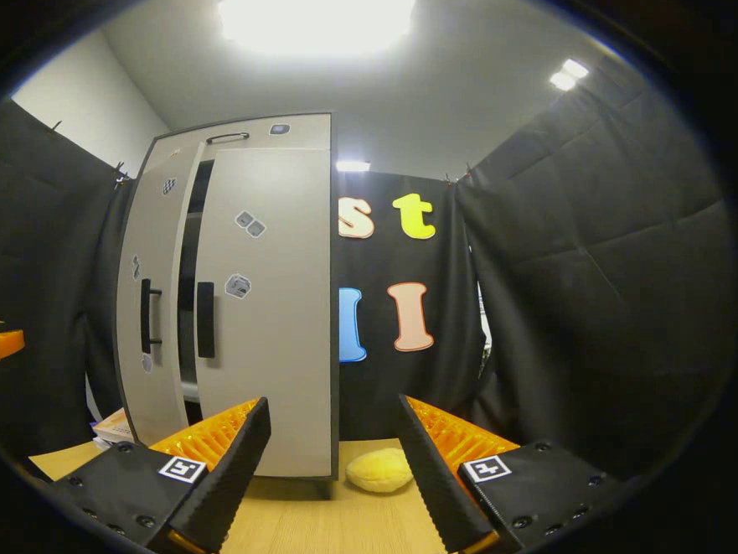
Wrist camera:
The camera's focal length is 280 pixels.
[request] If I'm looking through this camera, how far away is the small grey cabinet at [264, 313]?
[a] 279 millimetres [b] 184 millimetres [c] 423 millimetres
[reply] c
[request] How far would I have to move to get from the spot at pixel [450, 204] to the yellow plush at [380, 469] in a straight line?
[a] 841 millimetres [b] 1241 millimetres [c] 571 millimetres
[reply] b
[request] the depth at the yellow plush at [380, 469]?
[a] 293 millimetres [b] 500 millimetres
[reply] b
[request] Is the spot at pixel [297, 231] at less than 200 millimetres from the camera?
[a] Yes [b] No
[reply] b
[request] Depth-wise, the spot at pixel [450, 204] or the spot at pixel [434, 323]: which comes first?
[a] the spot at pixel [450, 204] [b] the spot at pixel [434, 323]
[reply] b
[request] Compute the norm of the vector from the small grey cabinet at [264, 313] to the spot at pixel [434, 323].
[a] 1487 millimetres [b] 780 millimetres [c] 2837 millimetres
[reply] b
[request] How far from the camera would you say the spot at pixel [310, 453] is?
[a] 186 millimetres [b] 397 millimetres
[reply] b
